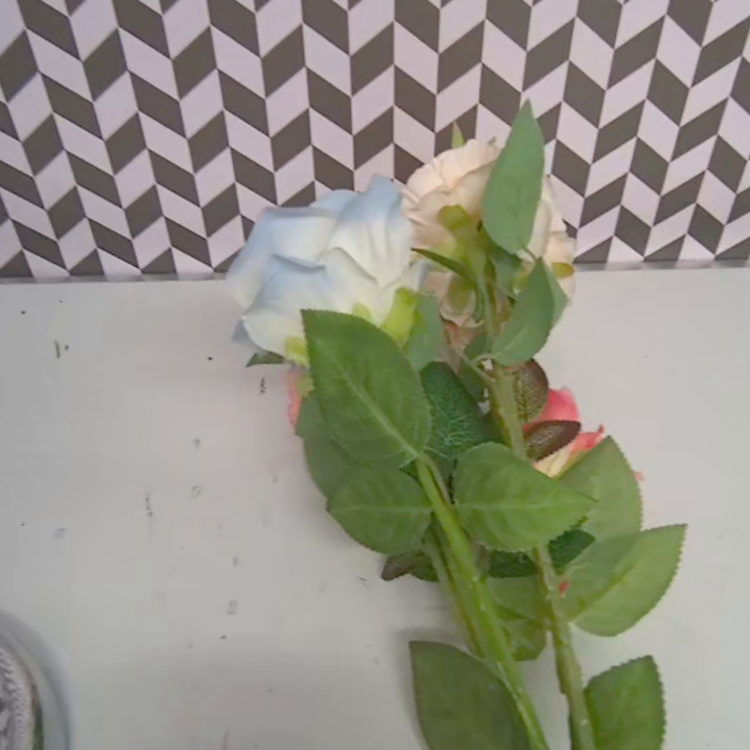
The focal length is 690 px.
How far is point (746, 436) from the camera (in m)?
0.348
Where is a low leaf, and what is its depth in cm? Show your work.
Position in the image: (514, 510)
Endpoints: (456, 472), (558, 534)
Size in the image = √((558 − 456)² + (534 − 472)²) = 119 px
Real size ≈ 4.1 cm
Depth = focal length × real size / size in the image = 690 × 4.1 / 119 = 23.8 cm
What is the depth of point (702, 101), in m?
0.418
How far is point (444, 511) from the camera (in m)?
0.248
